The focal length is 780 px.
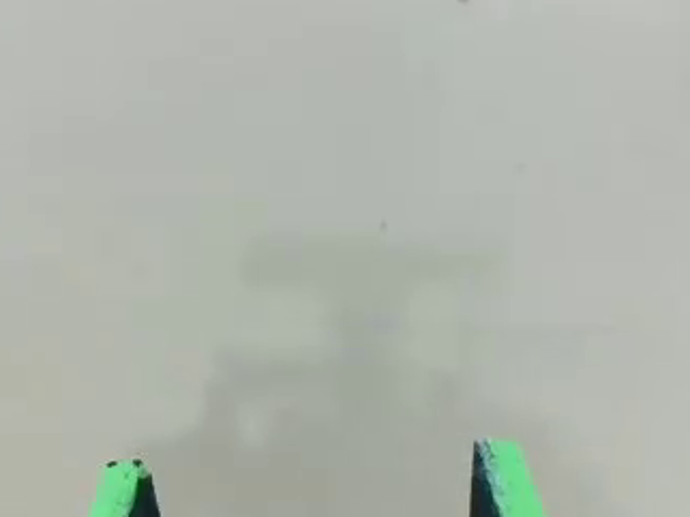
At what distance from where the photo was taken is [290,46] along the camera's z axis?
0.829ft

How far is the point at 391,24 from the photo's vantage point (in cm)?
25.6

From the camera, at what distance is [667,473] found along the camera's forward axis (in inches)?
9.84

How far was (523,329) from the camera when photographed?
0.821ft

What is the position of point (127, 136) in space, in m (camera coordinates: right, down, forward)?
(-0.071, -0.041, 0.247)

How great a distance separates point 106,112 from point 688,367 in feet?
0.71

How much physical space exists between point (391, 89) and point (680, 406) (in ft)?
0.48

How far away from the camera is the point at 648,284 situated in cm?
25.4

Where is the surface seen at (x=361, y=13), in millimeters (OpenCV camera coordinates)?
(6, -83, 255)

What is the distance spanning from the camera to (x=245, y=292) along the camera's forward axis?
0.24 meters

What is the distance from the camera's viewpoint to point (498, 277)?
0.25 meters

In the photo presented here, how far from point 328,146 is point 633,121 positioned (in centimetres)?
10.7

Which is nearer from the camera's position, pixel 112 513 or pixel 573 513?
pixel 112 513

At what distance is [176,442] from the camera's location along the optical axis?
0.788ft

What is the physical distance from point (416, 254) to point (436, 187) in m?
0.02

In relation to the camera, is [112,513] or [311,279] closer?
[112,513]

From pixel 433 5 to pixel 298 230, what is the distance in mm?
91

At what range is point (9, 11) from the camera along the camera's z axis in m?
0.25

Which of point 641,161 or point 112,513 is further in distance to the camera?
point 641,161

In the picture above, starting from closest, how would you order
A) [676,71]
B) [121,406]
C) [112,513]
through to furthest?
[112,513] → [121,406] → [676,71]

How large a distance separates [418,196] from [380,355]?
5.3 centimetres

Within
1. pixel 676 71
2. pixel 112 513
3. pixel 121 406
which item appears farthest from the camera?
pixel 676 71

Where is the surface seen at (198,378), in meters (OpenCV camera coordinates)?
(-0.047, 0.038, 0.242)
